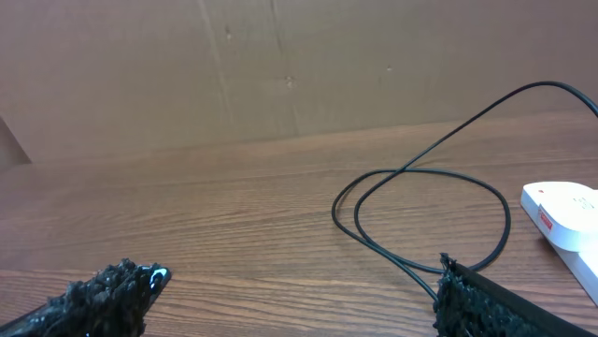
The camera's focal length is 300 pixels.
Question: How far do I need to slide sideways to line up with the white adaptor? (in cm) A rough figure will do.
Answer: 24 cm right.

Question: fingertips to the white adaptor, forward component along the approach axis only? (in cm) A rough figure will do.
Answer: About 16 cm.

